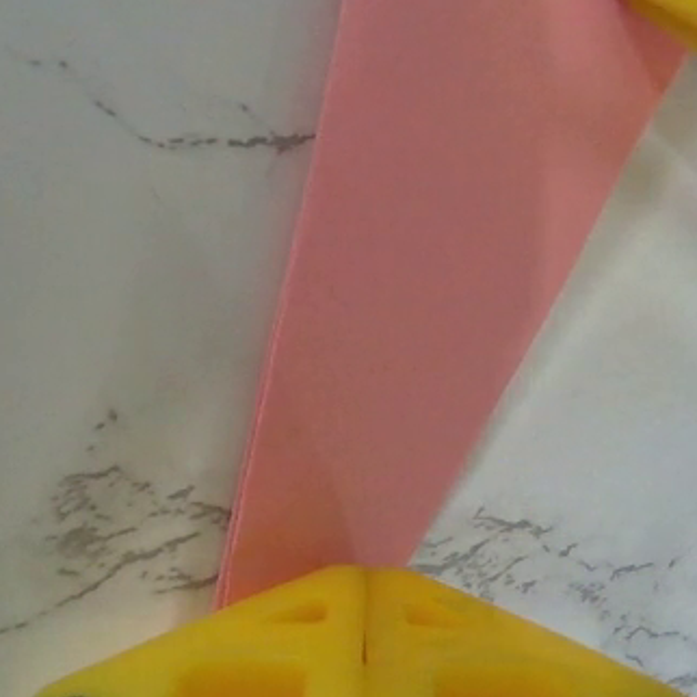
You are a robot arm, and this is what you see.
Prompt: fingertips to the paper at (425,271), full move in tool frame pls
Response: right: 0.2 inches / up: 1.3 inches / forward: 0.7 inches

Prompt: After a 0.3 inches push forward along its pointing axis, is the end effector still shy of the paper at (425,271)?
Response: yes

